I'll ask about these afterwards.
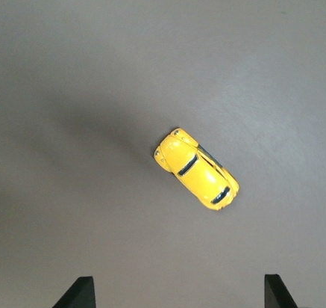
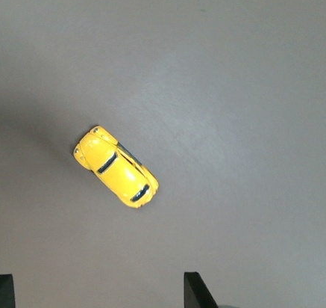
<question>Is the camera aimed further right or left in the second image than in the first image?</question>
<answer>Right</answer>
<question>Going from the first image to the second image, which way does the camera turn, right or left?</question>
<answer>Right</answer>
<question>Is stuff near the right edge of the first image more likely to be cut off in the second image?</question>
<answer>No</answer>
